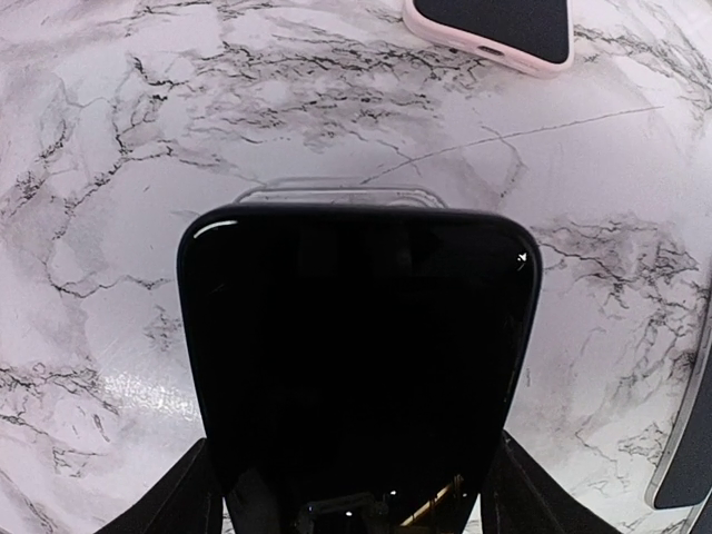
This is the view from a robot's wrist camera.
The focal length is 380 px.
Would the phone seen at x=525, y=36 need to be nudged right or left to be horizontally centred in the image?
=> left
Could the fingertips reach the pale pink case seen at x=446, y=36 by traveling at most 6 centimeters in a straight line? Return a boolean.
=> False
